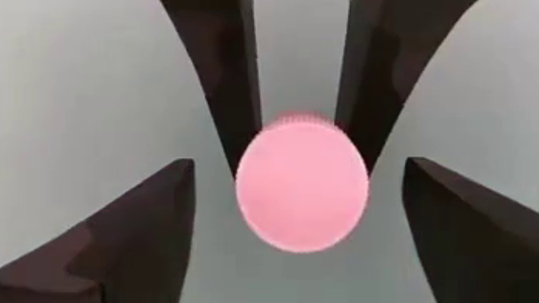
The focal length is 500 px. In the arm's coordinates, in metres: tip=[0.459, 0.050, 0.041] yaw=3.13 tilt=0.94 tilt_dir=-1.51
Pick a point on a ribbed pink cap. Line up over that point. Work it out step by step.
Ribbed pink cap: pixel (301, 180)
Spot straight below the gripper: (298, 175)
Error right in the picture ~ 0.001 m
Error up in the picture ~ -0.004 m
Picture right, in the arm's axes = (cos(yaw), sin(yaw)) = (cos(3.13), sin(3.13)) = (-1.000, 0.012)
Picture up, in the arm's axes = (-sin(yaw), cos(yaw)) = (-0.012, -1.000)
Move = error right * picture right + error up * picture up = 0.001 * (-1.000, 0.012) + (-0.004) * (-0.012, -1.000) = (-0.001, 0.004) m
New position = tip + move = (0.459, 0.050) + (-0.001, 0.004) = (0.458, 0.054) m
Length of the move = sqrt((-0.001)**2 + 0.004**2) = 0.004 m
Already lined up (within 0.02 m)? 0.004 < 0.02, so yes
